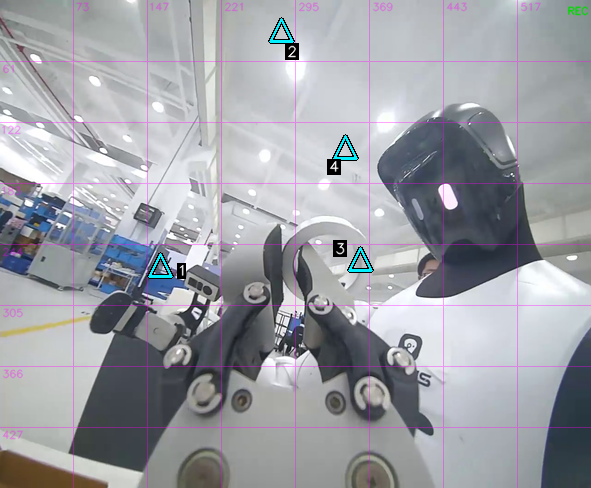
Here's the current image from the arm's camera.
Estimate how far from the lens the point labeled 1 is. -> approx. 5.80 metres
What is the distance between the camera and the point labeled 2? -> approx. 3.63 metres
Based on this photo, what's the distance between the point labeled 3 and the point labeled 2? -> approx. 5.15 metres
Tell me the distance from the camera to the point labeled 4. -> approx. 5.30 metres
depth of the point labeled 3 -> approx. 0.13 metres
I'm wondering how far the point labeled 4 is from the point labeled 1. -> approx. 5.62 metres
